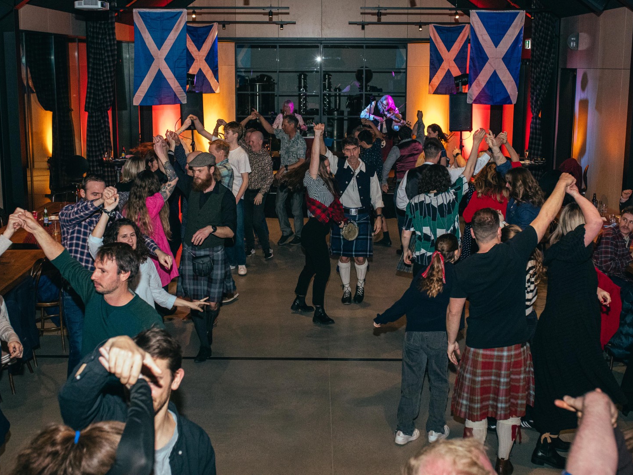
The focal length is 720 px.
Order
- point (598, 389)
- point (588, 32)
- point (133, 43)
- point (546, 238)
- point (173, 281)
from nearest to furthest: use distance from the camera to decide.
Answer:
point (598, 389)
point (546, 238)
point (173, 281)
point (588, 32)
point (133, 43)

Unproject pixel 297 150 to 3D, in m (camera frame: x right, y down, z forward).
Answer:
(-0.25, -1.17, 9.72)

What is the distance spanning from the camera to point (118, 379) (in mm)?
2654

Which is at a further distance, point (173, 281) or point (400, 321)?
point (173, 281)

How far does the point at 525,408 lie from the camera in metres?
4.23

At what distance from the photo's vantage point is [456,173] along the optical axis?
7.70 meters

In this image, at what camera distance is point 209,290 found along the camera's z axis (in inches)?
238

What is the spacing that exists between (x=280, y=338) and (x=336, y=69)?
31.9 ft

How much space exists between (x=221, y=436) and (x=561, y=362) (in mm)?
2239

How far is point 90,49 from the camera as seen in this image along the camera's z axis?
36.9 feet

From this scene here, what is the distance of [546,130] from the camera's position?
39.2 feet

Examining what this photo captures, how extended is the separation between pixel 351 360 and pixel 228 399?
123 cm

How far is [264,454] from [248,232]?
5131mm

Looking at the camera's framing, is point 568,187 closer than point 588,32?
Yes

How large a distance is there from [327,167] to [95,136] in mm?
5585

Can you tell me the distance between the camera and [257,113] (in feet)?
35.5

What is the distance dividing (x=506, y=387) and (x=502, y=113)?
11463mm

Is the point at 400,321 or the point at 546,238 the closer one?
the point at 546,238

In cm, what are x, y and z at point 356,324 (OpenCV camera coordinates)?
(39, 84, 700)

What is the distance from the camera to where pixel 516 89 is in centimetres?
956

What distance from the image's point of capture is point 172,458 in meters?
2.40

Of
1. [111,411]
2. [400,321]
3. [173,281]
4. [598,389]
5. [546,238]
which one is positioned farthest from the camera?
[173,281]

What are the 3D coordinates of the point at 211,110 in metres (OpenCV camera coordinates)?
(-2.17, -2.62, 14.92)
